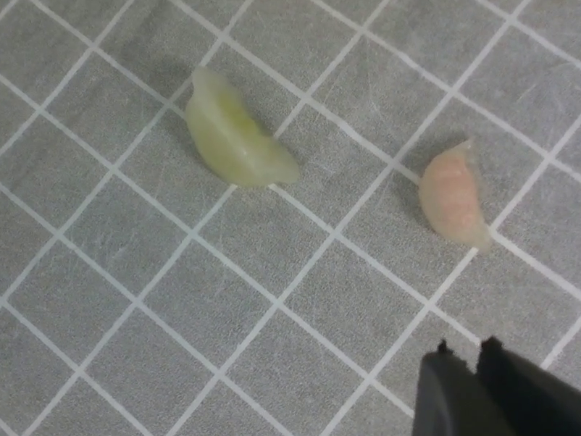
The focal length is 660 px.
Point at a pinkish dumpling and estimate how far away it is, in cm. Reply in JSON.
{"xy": [450, 198], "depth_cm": 26.1}
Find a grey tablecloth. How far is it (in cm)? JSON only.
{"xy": [19, 224], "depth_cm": 30.5}
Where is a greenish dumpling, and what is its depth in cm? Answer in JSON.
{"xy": [237, 143], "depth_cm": 27.5}
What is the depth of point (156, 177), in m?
0.299
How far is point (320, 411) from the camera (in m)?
0.272
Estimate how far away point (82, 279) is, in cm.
29.7
